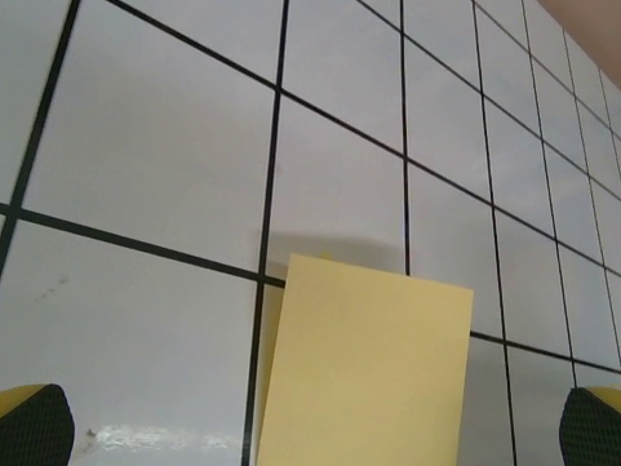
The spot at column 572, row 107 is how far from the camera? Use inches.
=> That's 21.8 inches.
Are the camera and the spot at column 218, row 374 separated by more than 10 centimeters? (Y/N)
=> Y
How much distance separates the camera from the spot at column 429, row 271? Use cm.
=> Around 30.7 centimeters.
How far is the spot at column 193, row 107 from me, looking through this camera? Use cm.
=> About 22.3 centimeters from the camera.
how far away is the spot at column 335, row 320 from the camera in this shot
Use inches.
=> Approximately 9.0 inches.
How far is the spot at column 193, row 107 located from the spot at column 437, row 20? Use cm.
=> Around 25.5 centimeters, point to point.
